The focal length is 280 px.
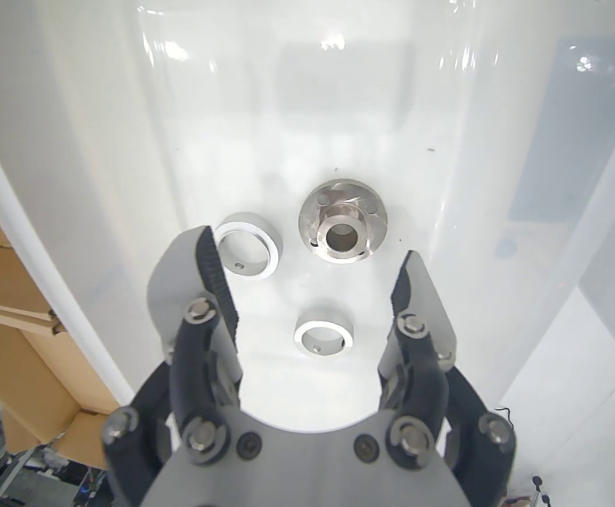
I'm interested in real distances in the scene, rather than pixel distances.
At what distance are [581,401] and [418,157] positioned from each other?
1852mm

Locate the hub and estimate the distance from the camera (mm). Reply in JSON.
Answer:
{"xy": [343, 228], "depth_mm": 161}

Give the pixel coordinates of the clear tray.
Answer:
[466,118]

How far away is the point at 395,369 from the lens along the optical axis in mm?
81

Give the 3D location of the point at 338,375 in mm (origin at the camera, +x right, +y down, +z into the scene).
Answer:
(29, 116, 261)

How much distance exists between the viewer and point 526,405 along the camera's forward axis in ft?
4.278

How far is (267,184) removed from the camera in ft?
0.568

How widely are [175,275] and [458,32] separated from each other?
0.537ft

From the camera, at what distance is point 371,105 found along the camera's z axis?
143 millimetres

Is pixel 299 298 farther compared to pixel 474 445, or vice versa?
pixel 299 298

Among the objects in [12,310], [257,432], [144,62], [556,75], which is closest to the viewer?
[257,432]

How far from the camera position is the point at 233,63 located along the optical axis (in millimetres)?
141

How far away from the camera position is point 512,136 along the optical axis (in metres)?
0.140

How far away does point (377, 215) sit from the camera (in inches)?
6.06

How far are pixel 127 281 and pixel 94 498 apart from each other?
13.664 feet

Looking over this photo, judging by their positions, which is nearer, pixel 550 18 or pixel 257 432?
pixel 257 432

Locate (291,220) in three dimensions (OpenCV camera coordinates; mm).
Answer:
(-10, -22, 184)

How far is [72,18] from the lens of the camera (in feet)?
0.452

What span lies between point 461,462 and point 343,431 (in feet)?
0.098
